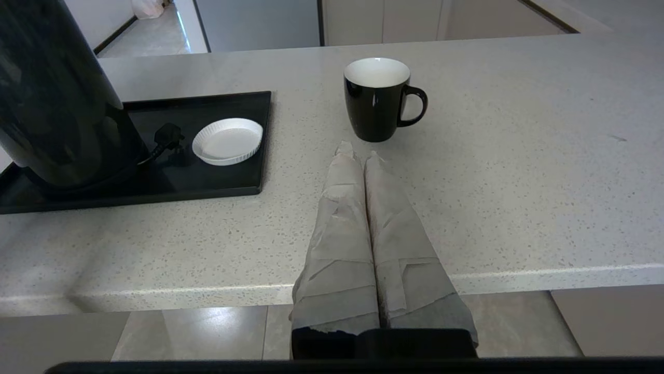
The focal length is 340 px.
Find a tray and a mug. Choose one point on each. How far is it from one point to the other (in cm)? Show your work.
Tray: at (207, 182), depth ≈ 43.4 cm
Mug: at (381, 98), depth ≈ 42.5 cm
Difference across the image ≈ 24.7 cm
Depth difference = 43.4 - 42.5 = 0.9 cm
Total distance = sqrt(difference across the image^2 + depth difference^2) = sqrt(24.7^2 + 0.9^2) = 24.7 cm
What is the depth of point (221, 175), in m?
0.442
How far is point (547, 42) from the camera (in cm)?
71.9
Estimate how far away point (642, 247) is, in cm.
35.6
